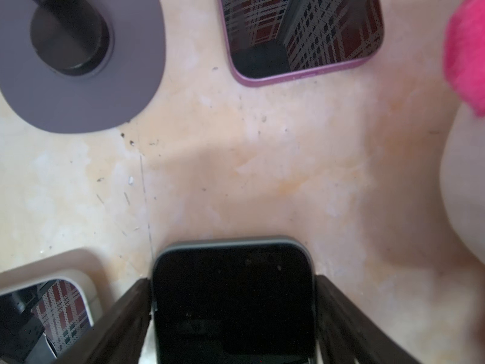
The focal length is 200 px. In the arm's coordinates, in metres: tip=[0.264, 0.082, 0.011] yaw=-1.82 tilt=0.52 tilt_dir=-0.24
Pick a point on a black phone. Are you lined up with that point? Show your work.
Black phone: pixel (233, 302)
Going straight down, the gripper lands at: (231, 295)
Gap right in the picture ≈ 0.001 m
Gap up in the picture ≈ -0.001 m
Picture right, in the arm's axes = (cos(yaw), sin(yaw)) = (cos(-1.82), sin(-1.82)) = (-0.247, -0.969)
Picture up, in the arm's axes = (-sin(yaw), cos(yaw)) = (0.969, -0.247)
Move = gap right * picture right + gap up * picture up = 0.001 * (-0.247, -0.969) + (-0.001) * (0.969, -0.247) = (-0.001, -0.001) m
Goal = tip + move = (0.264, 0.082) + (-0.001, -0.001) = (0.263, 0.081) m
Length of the move = sqrt((-0.001)^2 + (-0.001)^2) = 0.001 m
Lined up (within 0.02 m)? 0.001 < 0.02, so yes
